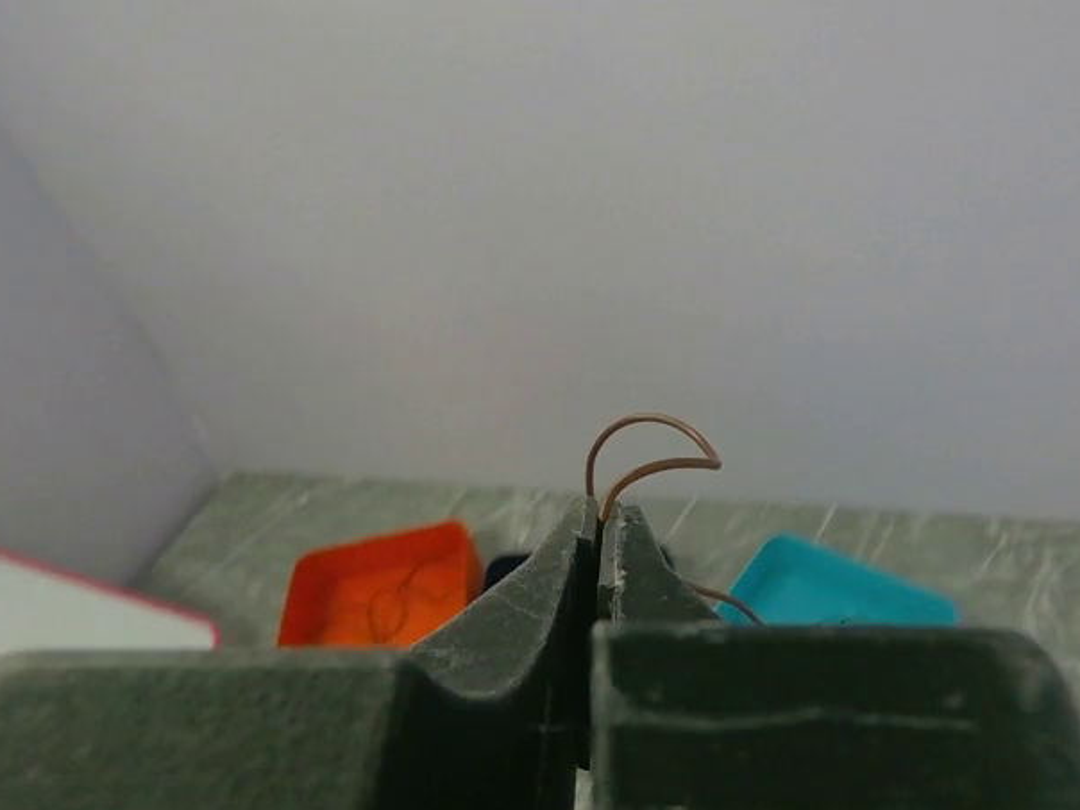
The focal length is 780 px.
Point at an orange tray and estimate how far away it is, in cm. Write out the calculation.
Location: (379, 589)
Edge pixels: (282, 616), (481, 571)
Apparent size = sqrt((481 - 282)**2 + (616 - 571)**2) = 204 px
Physical size ~ 20.0 cm
Distance = focal length * physical size / apparent size = 780 * 20.0 / 204 = 76.5 cm
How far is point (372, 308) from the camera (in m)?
0.809
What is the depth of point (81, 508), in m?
0.852
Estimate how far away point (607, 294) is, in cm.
73.3
